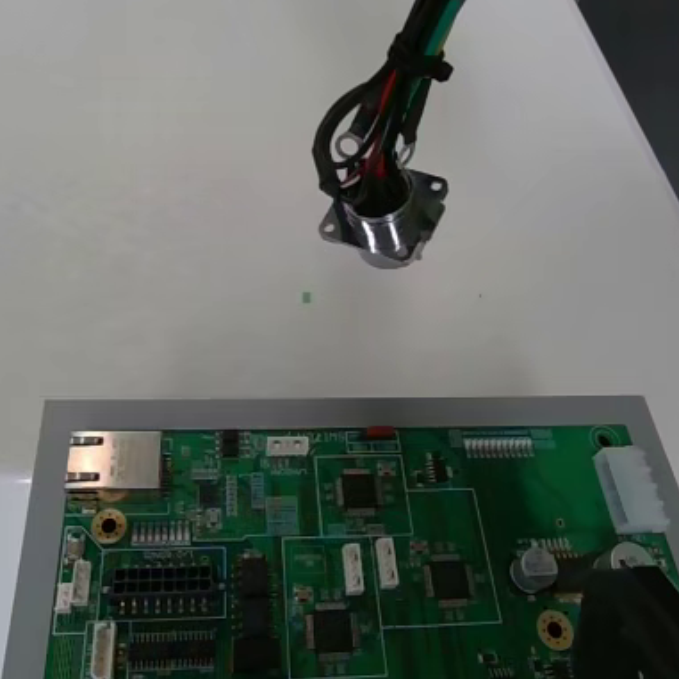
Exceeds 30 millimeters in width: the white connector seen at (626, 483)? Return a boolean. false
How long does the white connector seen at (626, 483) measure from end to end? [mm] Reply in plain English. The actual length of the white connector seen at (626, 483) is close to 24 millimeters.
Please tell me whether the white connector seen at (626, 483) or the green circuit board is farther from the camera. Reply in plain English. Of the white connector seen at (626, 483) and the green circuit board, the camera is farther from the white connector.
